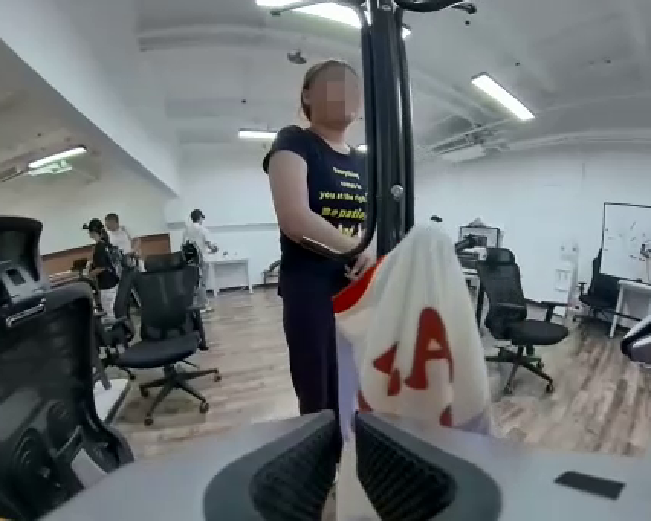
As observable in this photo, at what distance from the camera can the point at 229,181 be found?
14.989 feet

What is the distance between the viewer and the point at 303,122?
4.137 metres

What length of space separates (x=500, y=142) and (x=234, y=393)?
16.922 feet

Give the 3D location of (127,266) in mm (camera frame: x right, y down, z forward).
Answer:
(-1808, -14, 1772)

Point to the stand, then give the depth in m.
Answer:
(381, 98), 0.237 m

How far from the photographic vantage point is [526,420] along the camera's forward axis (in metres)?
0.901

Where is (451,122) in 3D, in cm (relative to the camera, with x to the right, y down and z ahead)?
(231.7, -271.1, 382.7)

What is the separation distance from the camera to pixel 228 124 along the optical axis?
3807 mm

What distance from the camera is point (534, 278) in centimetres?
307.1

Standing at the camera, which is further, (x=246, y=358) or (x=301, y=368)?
(x=246, y=358)

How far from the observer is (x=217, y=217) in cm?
458.3

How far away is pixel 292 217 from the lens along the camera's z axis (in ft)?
1.990

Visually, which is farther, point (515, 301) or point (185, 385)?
point (515, 301)

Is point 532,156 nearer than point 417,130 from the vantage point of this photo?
Yes

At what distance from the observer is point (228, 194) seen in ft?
15.110

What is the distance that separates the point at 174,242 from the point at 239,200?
60.99 inches

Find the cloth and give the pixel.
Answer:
(424,333)

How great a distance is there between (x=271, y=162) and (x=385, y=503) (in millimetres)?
721

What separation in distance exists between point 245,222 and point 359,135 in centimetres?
295.4
